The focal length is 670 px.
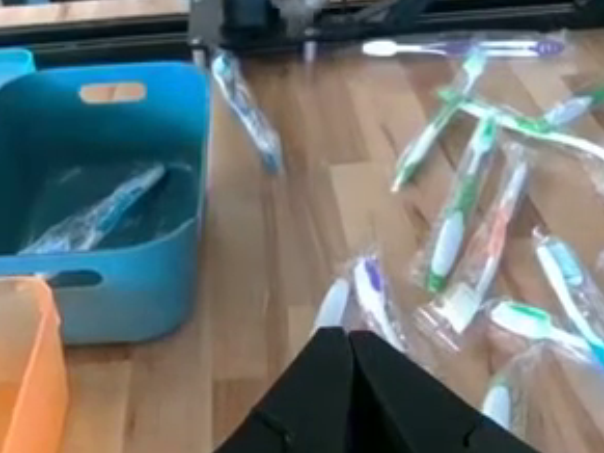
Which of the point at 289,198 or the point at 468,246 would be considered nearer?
the point at 468,246

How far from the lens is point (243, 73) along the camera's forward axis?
63.7 centimetres

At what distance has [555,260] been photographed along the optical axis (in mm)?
400

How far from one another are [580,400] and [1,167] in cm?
36.8

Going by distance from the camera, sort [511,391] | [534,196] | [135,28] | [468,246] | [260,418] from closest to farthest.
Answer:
[260,418] → [511,391] → [468,246] → [534,196] → [135,28]

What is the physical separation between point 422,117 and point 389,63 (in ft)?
0.340

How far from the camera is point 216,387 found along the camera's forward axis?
349 mm

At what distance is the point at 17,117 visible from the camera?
0.459 metres

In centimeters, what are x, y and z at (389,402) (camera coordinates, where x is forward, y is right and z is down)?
(7.8, 1.0, 2.1)

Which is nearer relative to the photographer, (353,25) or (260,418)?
(260,418)

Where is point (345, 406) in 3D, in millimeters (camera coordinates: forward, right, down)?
(77, 5, 21)

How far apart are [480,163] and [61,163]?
30.8 centimetres

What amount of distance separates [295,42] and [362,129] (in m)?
0.159

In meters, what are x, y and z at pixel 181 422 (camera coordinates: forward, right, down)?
(0.332, -0.060, 0.099)

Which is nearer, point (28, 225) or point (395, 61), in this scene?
point (28, 225)

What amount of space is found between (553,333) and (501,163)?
6.60 inches

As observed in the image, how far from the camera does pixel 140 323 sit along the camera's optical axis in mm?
355

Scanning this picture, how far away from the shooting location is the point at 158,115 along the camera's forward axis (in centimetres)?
48.7

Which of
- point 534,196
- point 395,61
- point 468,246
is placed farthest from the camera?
point 395,61

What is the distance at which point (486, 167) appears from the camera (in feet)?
1.612

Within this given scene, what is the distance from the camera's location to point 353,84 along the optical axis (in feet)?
2.000

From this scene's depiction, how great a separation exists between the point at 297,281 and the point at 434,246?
3.52 inches

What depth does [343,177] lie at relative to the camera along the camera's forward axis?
496mm
